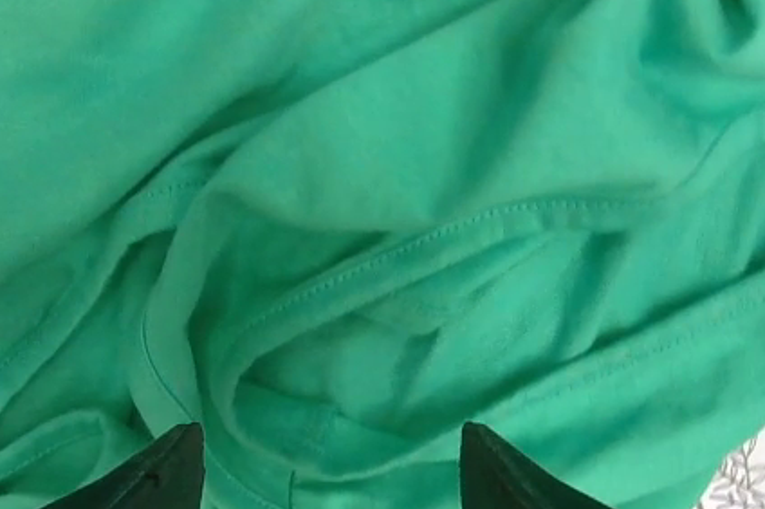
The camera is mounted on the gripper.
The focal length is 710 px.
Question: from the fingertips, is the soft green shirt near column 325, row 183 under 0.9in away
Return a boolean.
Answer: False

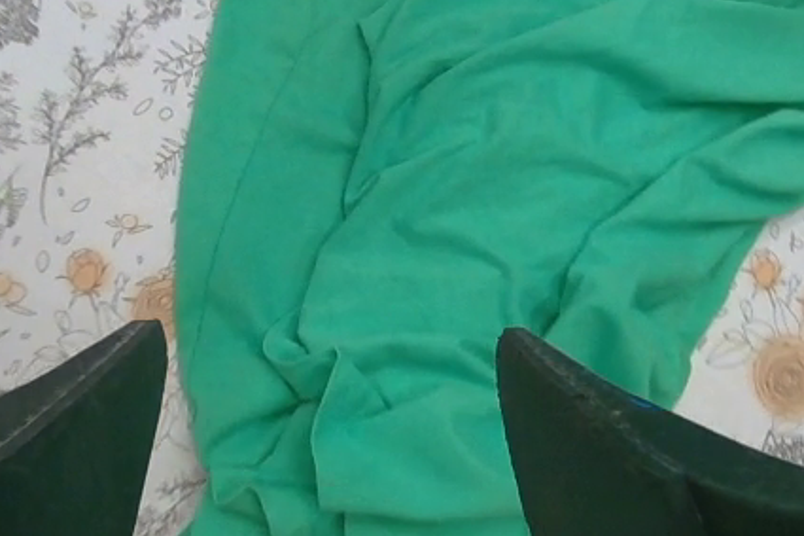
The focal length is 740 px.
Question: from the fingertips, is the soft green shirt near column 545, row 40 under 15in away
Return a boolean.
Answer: True

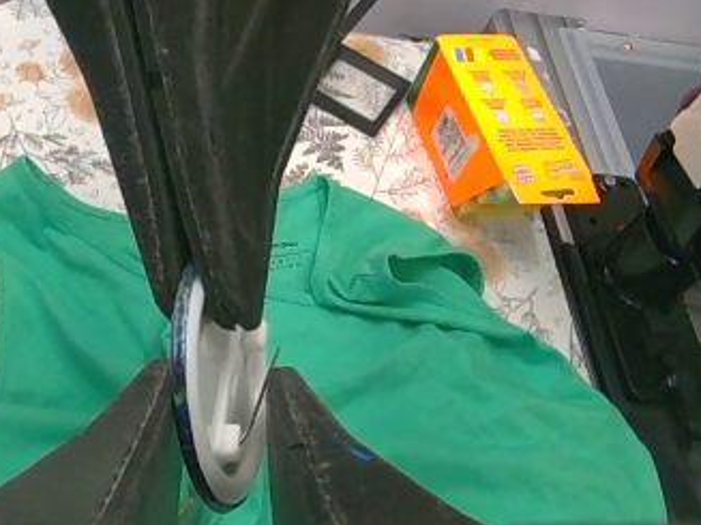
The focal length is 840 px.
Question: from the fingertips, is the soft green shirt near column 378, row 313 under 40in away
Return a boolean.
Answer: True

